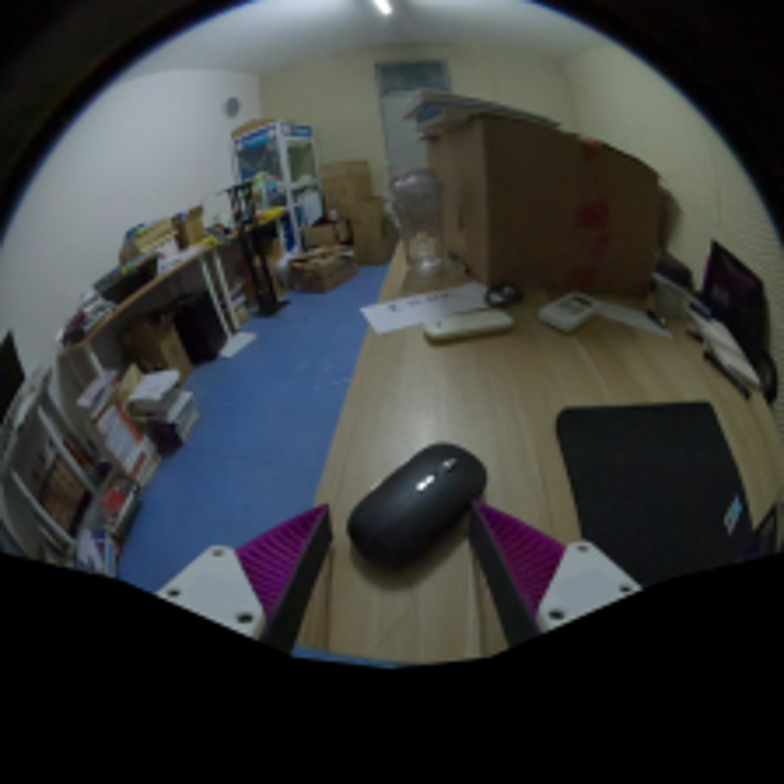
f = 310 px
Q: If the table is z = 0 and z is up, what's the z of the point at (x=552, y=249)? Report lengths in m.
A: 0.083 m
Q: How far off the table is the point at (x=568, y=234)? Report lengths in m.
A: 0.114 m
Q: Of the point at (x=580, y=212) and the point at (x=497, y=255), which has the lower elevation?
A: the point at (x=497, y=255)
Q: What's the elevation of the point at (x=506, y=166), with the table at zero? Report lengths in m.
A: 0.219 m
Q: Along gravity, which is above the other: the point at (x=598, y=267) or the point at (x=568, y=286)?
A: the point at (x=598, y=267)
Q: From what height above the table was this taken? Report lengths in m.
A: 0.195 m
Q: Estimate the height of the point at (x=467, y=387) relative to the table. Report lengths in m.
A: 0.000 m
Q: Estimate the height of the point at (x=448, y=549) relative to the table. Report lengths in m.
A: 0.000 m
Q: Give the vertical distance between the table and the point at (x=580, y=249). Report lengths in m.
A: 0.089 m
